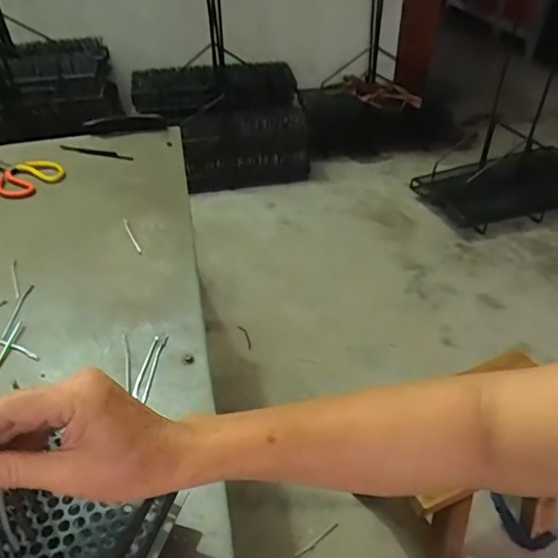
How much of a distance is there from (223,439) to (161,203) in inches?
23.43

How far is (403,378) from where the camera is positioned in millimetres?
1328

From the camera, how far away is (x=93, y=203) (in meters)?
0.842

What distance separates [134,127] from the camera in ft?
3.633

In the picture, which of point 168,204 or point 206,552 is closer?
point 206,552

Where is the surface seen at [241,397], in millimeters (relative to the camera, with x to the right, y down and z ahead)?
(-94, 298, 1259)

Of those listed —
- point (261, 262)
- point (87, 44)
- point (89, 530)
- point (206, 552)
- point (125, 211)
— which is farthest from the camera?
point (87, 44)

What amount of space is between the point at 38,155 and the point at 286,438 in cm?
93.2

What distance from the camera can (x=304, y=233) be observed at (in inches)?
69.30

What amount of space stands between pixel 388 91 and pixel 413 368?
1440 millimetres

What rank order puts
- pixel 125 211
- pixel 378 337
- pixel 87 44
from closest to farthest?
1. pixel 125 211
2. pixel 378 337
3. pixel 87 44

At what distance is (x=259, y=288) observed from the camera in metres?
1.530

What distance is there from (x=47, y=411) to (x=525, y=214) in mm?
1855

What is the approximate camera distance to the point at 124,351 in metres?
0.598

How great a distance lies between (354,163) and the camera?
2.309m

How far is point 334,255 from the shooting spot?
1687 millimetres

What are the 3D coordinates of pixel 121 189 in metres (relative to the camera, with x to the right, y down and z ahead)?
(-0.277, -0.157, 0.891)

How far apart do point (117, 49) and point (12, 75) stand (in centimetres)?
71.4

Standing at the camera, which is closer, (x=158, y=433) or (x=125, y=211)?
(x=158, y=433)

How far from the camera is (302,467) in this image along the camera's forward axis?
32.1 cm

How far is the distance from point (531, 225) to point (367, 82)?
3.450 feet

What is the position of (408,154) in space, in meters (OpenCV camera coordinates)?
(0.561, -0.539, 2.244)

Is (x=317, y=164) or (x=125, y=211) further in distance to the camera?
(x=317, y=164)
